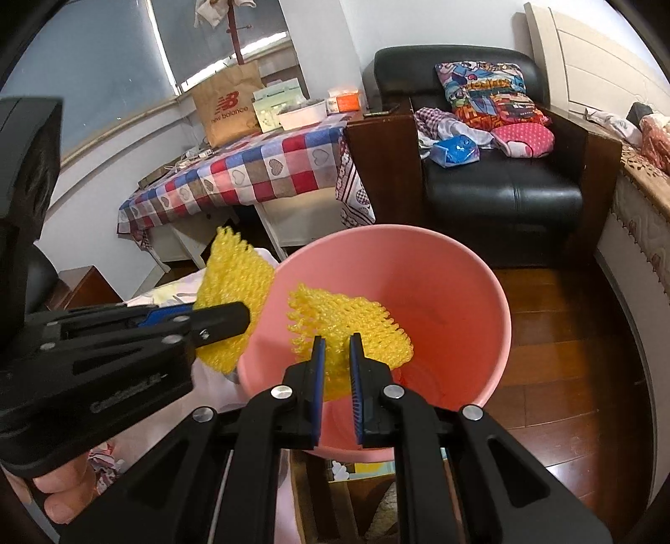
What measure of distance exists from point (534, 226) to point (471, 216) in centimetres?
22.8

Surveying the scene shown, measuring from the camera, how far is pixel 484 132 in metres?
0.684

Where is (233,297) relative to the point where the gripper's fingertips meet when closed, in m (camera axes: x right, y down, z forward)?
(-0.060, -0.024, 0.011)

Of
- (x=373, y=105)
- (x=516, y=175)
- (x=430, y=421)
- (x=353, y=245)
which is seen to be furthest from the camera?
(x=373, y=105)

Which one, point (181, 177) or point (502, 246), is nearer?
point (502, 246)

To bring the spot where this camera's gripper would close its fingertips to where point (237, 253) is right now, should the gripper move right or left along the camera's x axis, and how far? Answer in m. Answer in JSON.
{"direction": "left", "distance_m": 0.060}

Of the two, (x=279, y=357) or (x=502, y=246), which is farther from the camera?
(x=502, y=246)

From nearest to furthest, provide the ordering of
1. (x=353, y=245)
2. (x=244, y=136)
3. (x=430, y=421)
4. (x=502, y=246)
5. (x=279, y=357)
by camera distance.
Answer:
(x=430, y=421) → (x=279, y=357) → (x=353, y=245) → (x=502, y=246) → (x=244, y=136)

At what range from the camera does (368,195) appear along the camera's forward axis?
0.722 metres

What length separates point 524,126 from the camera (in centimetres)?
59.0

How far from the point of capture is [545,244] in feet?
2.109

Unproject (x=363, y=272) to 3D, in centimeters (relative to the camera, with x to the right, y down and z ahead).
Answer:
(3.3, -0.5, 30.6)

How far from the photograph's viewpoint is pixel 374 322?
0.147 m

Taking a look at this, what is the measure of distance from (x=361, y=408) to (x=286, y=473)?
0.212 metres

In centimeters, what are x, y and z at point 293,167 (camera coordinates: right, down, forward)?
(-13.3, -34.0, 75.0)

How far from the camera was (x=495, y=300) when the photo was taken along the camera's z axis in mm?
174

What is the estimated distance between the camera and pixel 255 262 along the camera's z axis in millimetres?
158

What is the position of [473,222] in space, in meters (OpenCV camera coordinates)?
(0.396, -0.154, 0.655)

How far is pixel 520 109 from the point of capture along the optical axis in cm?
58.4

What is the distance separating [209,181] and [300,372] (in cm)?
95.2

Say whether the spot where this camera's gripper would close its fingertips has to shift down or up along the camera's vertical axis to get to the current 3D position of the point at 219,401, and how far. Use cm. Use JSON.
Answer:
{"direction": "down", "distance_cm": 7.9}

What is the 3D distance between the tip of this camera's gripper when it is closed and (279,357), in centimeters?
13.4

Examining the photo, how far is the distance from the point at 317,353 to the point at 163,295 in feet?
1.069

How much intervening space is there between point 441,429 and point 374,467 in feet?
1.029

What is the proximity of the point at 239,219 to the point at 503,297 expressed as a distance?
5.370 ft

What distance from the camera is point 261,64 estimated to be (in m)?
1.048
